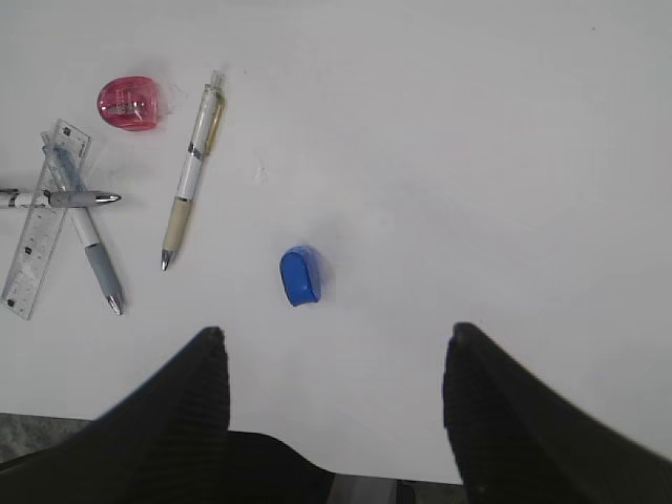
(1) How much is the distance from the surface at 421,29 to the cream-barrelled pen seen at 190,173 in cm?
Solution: about 19.1 centimeters
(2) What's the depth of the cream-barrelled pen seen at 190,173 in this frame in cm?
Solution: about 37.2 centimeters
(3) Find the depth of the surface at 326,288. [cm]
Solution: about 36.9 centimeters
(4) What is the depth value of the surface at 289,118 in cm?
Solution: about 37.0 centimeters
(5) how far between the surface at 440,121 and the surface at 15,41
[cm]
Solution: about 33.1 centimeters
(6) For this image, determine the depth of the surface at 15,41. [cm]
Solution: about 40.1 centimeters
